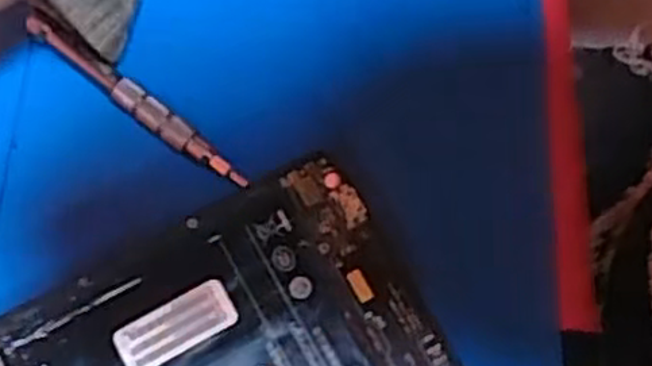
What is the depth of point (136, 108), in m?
0.321
